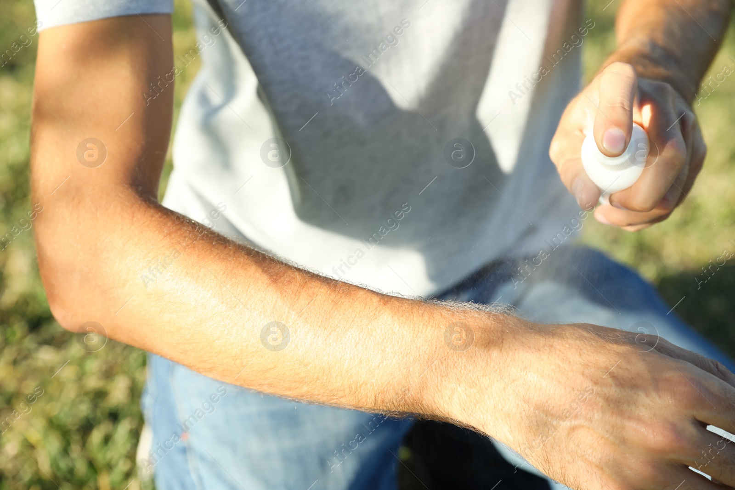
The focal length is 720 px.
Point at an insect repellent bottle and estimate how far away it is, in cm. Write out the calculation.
Pixel: (615, 165)
Endpoints: (590, 178), (648, 143)
Apparent size = sqrt((648 - 590)^2 + (178 - 143)^2) = 68 px
Actual size: about 4.0 cm
Distance from the camera = focal length * actual size / apparent size = 720 * 4.0 / 68 = 42.4 cm
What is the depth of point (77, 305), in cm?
41.8
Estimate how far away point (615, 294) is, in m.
0.57
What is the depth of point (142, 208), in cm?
40.8
